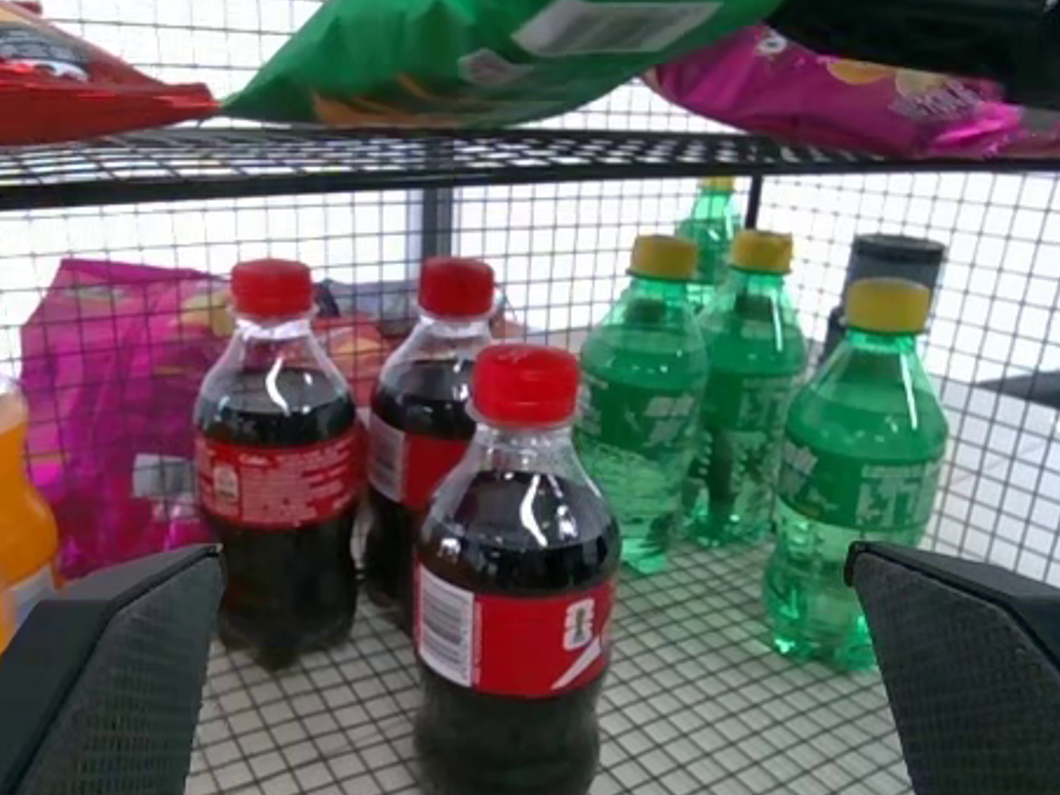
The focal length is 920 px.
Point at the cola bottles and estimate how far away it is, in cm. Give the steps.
Pixel: (513, 586)
Endpoints: (414, 597), (612, 597)
Span in pixels = 612 - 414 = 198 px
Real span ≈ 5.8 cm
Depth = focal length * real span / span in pixels = 920 * 5.8 / 198 = 26.9 cm
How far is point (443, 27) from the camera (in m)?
0.178
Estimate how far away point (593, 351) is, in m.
0.429
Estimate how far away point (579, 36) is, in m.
0.169
